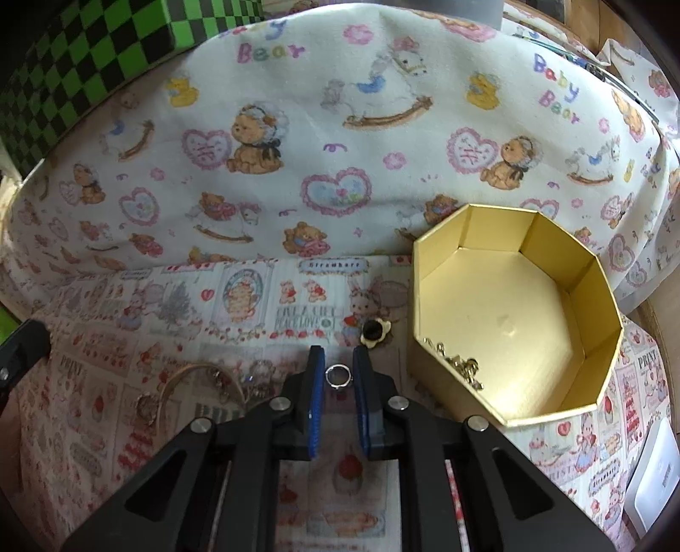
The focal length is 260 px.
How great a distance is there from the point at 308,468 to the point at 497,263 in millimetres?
164

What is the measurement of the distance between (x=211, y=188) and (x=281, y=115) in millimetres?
59

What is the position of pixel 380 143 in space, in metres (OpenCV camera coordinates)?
(0.019, -0.066, 0.106)

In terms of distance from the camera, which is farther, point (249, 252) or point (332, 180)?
point (249, 252)

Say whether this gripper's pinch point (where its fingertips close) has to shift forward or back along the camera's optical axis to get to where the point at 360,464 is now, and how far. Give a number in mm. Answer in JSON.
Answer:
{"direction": "back", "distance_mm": 32}

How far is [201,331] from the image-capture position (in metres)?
0.145

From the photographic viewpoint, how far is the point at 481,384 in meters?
0.110

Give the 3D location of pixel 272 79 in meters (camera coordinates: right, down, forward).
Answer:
(-0.027, -0.084, 0.079)

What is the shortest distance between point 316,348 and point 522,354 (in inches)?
4.40

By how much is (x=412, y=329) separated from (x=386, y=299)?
49 mm

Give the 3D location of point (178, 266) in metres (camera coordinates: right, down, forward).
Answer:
(-0.126, -0.016, 0.177)

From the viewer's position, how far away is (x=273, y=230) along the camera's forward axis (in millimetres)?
153

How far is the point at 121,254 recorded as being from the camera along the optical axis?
0.545 ft

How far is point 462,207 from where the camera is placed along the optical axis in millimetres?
133

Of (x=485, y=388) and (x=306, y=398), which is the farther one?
(x=485, y=388)

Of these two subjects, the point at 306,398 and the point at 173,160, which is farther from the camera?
the point at 173,160

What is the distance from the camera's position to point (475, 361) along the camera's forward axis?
0.371ft

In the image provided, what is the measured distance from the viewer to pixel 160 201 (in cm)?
12.9

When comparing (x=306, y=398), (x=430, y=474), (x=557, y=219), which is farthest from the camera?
(x=557, y=219)

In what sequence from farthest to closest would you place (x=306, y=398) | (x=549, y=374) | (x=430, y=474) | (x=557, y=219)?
(x=557, y=219)
(x=549, y=374)
(x=306, y=398)
(x=430, y=474)

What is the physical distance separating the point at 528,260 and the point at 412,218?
0.304ft

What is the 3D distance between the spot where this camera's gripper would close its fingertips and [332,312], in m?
0.028

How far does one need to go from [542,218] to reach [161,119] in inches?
8.59

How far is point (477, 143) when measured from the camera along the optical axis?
100 millimetres

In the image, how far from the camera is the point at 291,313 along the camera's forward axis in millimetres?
147

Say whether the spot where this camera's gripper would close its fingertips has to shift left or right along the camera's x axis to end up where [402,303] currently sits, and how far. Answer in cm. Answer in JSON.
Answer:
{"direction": "right", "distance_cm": 3.6}

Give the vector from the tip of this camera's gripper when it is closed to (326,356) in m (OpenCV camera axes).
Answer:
(-0.007, 0.000, 0.002)
